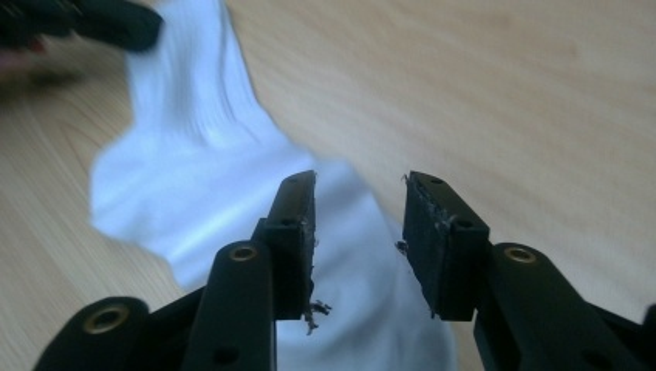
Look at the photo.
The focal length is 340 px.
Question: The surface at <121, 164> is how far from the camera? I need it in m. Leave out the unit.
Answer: 0.184

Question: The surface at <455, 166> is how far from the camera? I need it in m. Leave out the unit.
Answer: 0.169

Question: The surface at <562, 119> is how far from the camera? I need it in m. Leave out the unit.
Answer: 0.175

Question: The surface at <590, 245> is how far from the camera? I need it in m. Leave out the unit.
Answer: 0.149

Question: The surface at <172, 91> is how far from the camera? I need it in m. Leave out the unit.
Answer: 0.198

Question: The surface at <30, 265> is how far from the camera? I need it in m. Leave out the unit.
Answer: 0.166

